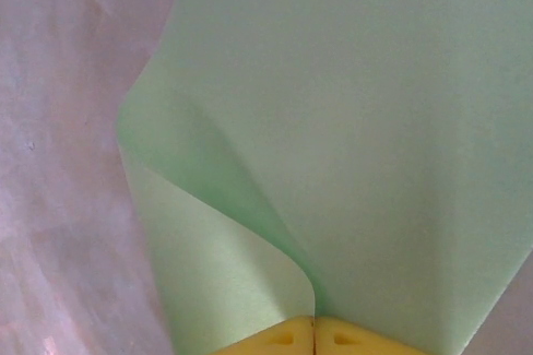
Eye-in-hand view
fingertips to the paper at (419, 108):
Right by 18 millimetres; up by 51 millimetres; forward by 3 millimetres.
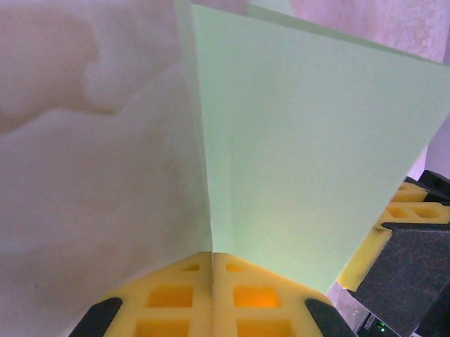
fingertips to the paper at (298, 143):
Right by 25 millimetres; up by 38 millimetres; forward by 12 millimetres.
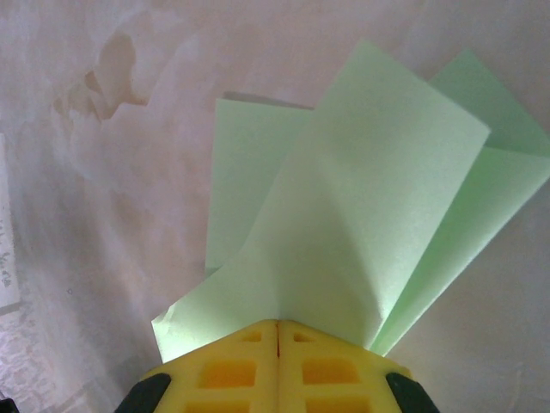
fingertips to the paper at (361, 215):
Right by 17 millimetres; up by 41 millimetres; back by 6 millimetres.
